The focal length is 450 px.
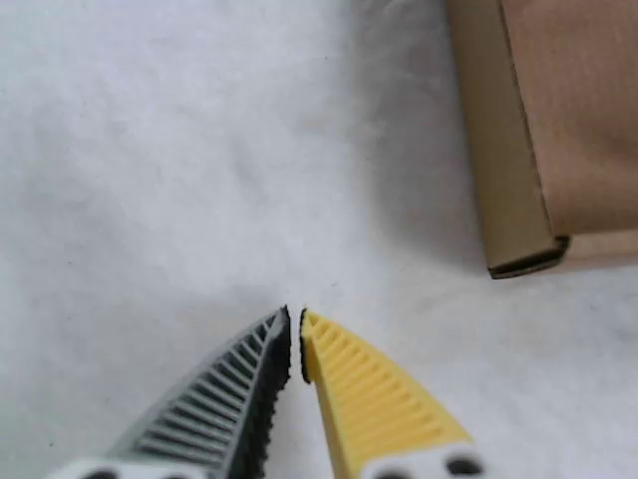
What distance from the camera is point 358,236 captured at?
15.7 cm

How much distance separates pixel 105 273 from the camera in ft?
0.526

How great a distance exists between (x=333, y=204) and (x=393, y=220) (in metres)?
0.022

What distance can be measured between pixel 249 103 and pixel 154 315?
85 millimetres

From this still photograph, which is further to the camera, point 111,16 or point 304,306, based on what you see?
point 111,16

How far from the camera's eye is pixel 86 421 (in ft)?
0.496

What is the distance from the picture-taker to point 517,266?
12.8 cm

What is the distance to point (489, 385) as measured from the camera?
0.145 meters

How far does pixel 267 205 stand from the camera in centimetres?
16.1

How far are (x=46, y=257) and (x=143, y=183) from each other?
43mm

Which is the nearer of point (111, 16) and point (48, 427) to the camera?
point (48, 427)

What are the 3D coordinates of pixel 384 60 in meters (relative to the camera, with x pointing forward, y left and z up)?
(0.169, -0.024, 0.067)

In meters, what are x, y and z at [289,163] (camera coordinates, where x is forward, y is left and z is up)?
(0.164, 0.011, 0.028)

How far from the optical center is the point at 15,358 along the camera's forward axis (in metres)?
0.157

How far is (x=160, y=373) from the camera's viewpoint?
15.3 centimetres

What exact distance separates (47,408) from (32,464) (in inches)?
0.73

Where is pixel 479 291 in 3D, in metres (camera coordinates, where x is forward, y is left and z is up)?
(0.151, -0.053, -0.017)

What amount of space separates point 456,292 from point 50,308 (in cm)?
14.1

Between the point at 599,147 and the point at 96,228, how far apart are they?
0.593 ft

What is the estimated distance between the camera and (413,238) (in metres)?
0.155
